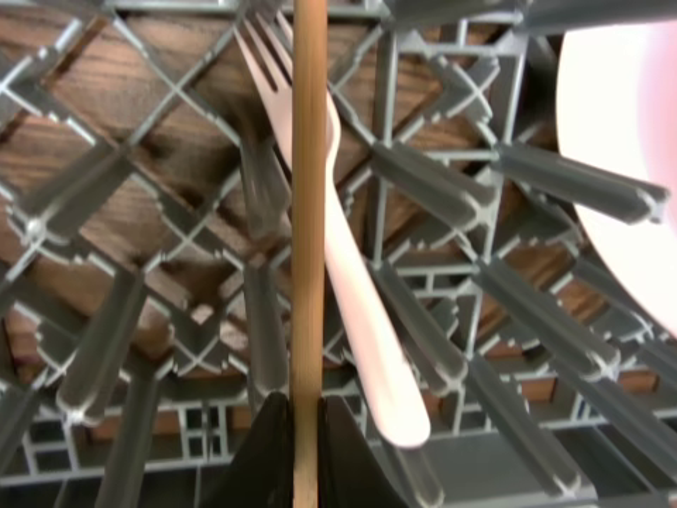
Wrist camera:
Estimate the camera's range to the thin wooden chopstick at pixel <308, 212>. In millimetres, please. approximately 89 millimeters
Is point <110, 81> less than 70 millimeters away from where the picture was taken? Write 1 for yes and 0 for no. 0
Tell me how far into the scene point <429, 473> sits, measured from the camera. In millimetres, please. approximately 167 millimeters
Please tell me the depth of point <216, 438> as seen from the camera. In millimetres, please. approximately 226 millimeters
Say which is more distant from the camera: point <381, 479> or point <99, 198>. point <99, 198>
